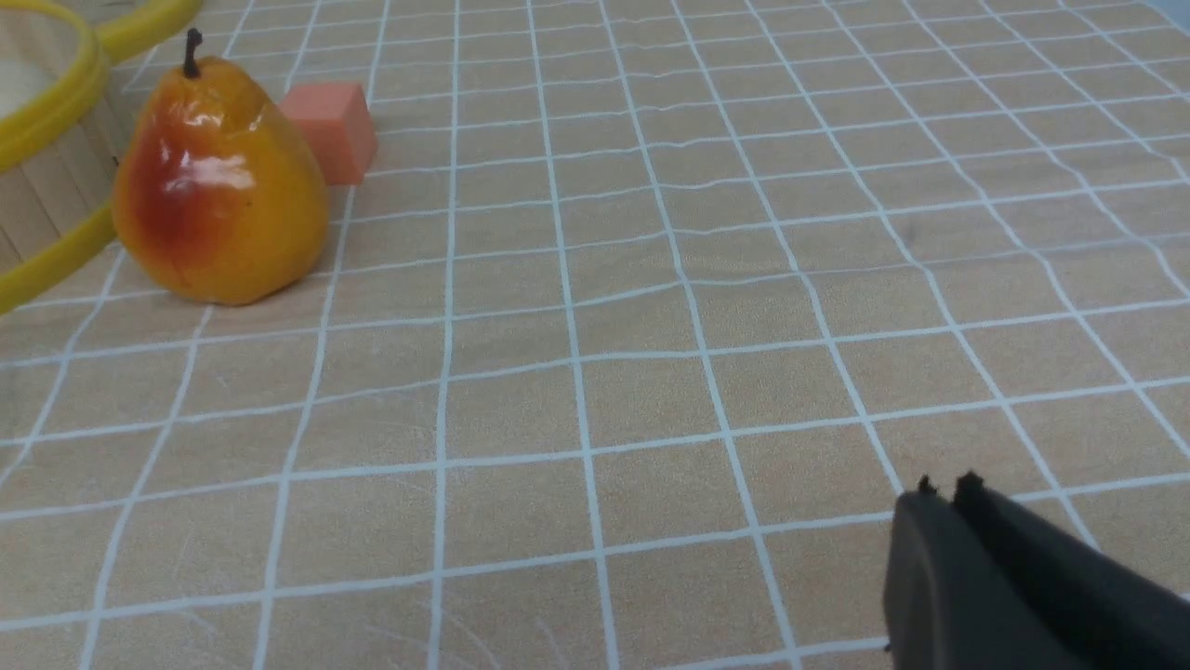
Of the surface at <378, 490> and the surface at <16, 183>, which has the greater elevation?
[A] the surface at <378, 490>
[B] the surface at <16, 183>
B

